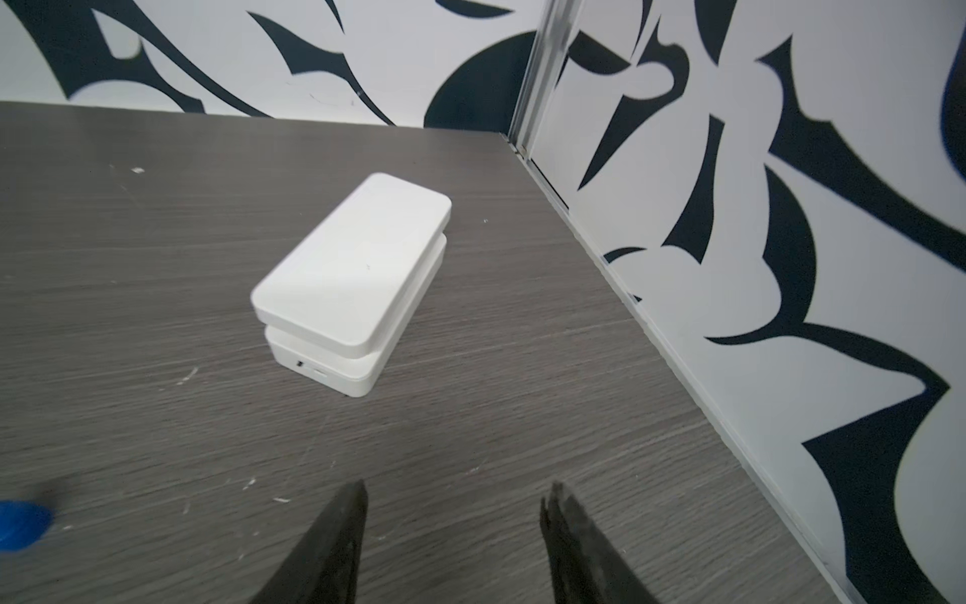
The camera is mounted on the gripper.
[INFO] the white box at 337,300 forward offset from the fingertips along the gripper's pointing direction: 0.10 m.
[INFO] L/R offset from the fingertips to the white box: 0.07 m left.
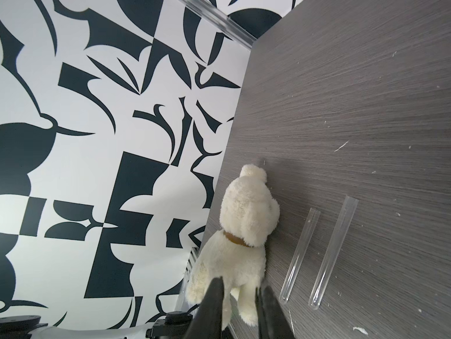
[INFO] the test tube at 349,205 forward offset from the fingertips along the gripper's pointing direction: 0.16 m.
[INFO] L/R offset from the fingertips to the test tube at 349,205: 0.14 m right.
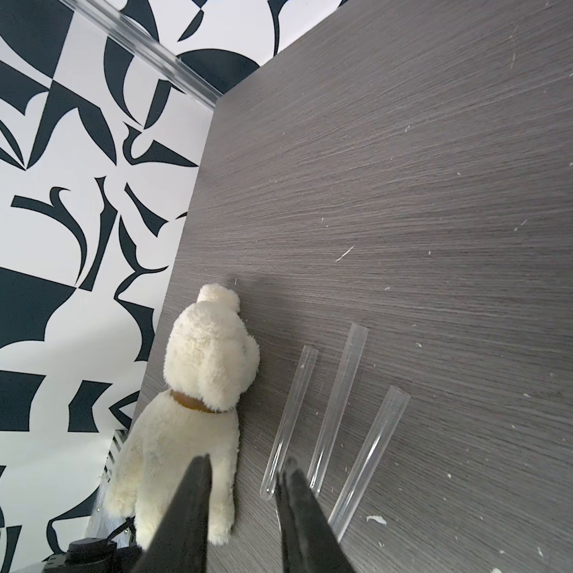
[INFO] the test tube at 307,361 forward offset from the fingertips along the gripper's pointing direction: 0.21 m.
[INFO] L/R offset from the fingertips to the plush dog: 0.07 m left.
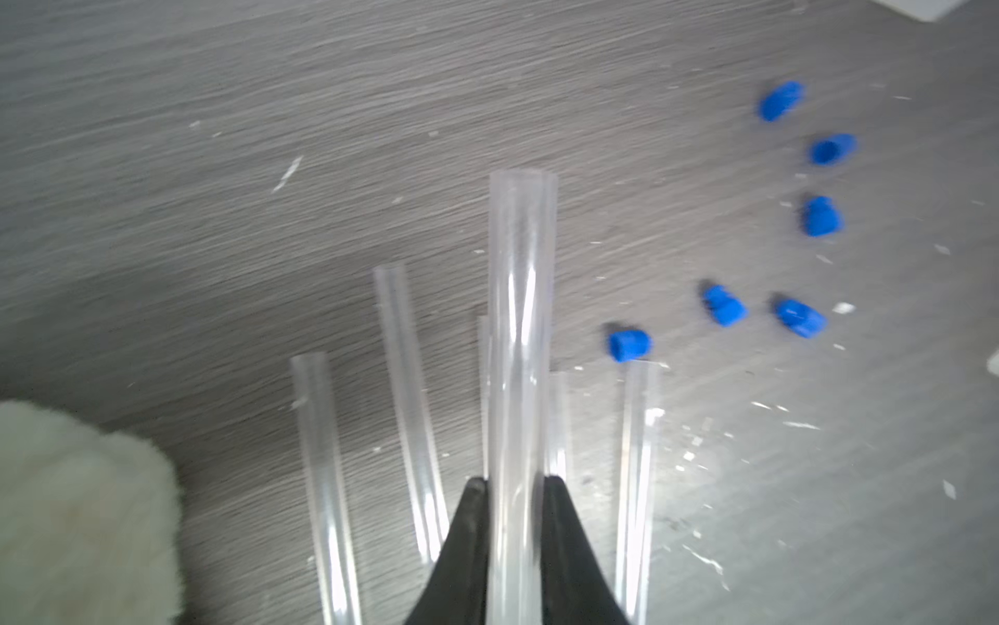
[INFO] the test tube at 310,367 forward offset from the fingertips along the gripper's pointing direction: 0.09 m.
[INFO] L/R offset from the fingertips to the blue stopper at 629,344: 0.07 m right.
